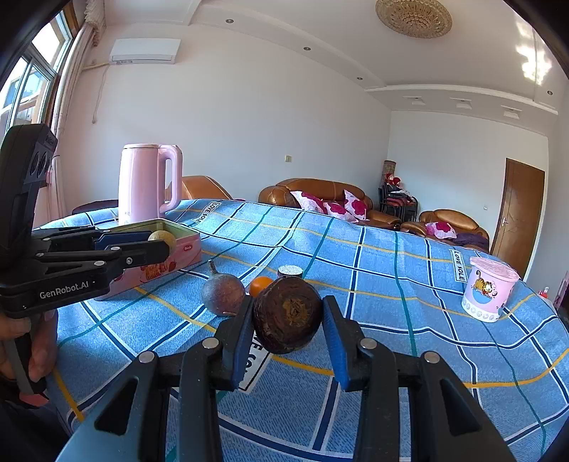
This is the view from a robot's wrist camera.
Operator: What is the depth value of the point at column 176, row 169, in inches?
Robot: Roughly 17.7 inches from the viewpoint.
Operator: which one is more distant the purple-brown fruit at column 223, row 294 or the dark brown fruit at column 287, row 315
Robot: The purple-brown fruit, I'd say.
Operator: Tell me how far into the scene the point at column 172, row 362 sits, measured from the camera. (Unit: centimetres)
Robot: Depth: 6.5 centimetres.
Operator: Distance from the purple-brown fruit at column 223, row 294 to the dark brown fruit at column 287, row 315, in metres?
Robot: Roughly 0.123 metres.
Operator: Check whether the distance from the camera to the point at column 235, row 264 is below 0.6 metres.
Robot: Yes
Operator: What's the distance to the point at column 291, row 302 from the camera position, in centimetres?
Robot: Somewhere near 10.6 centimetres.
